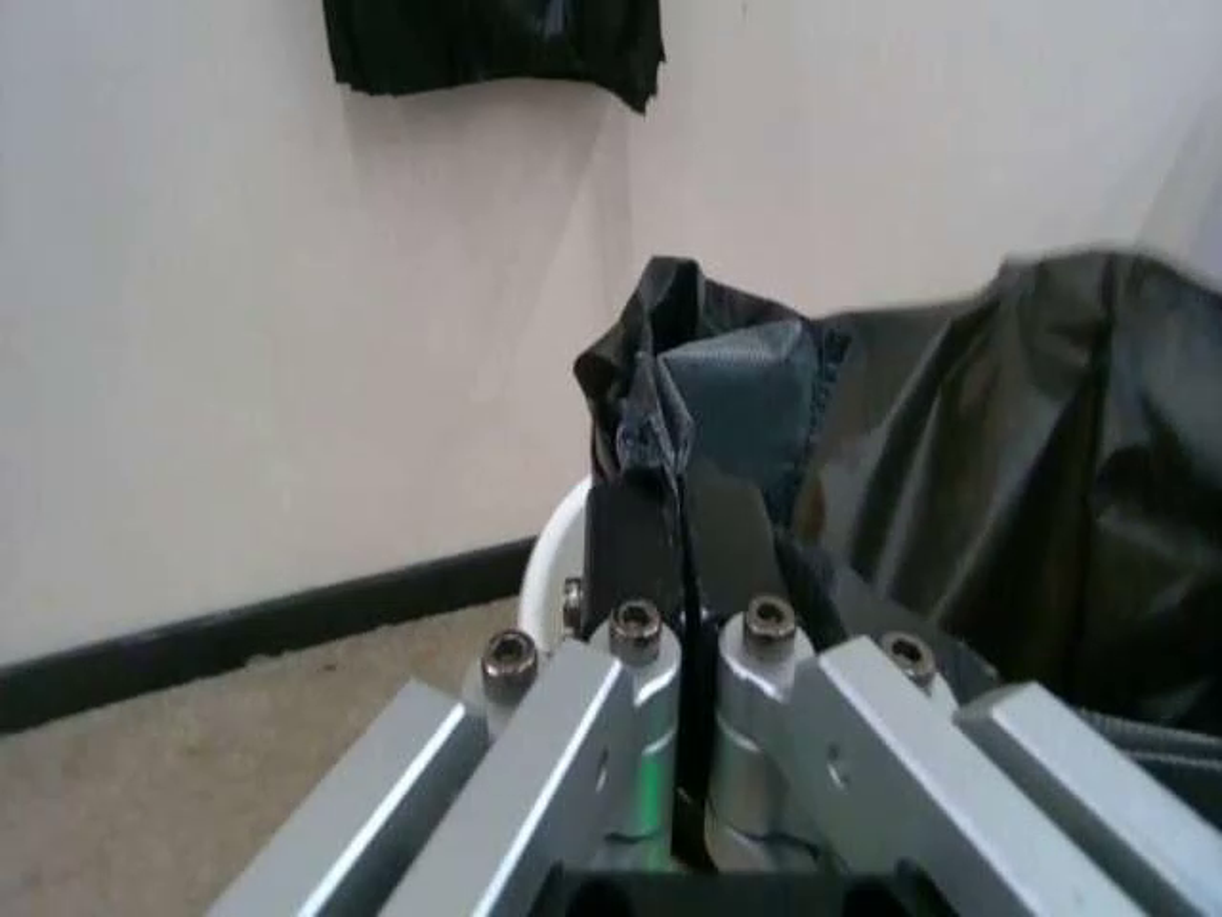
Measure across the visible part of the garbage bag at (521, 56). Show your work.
Physical size ≈ 24.3 cm
Endpoints: (331, 56), (663, 56)
Size in pixels = 663 - 331 = 332 px
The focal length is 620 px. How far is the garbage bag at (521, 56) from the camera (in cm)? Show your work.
Depth = focal length · physical size / size in pixels = 620 · 24.3 / 332 = 45.4 cm
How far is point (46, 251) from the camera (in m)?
0.448
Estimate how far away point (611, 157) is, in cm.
55.7
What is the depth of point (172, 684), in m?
0.598
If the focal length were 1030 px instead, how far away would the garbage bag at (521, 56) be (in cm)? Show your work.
Depth = focal length · physical size / size in pixels = 1030 · 24.3 / 332 = 75.4 cm
